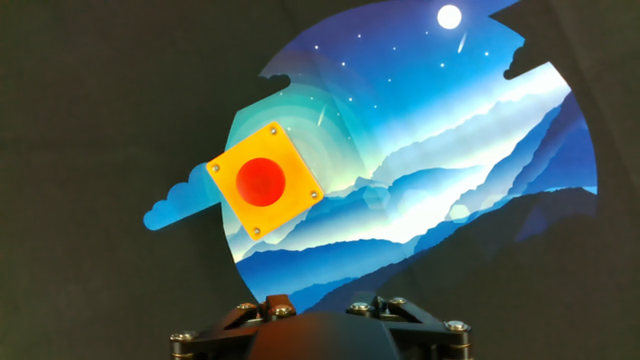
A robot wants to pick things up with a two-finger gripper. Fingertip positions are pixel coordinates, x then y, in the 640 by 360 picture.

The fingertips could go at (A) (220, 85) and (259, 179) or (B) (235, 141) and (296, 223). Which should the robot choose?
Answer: B

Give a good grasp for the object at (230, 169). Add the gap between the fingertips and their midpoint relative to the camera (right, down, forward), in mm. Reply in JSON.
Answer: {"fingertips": [[227, 207], [313, 152]], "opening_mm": 90, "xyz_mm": [-47, -5, 398]}

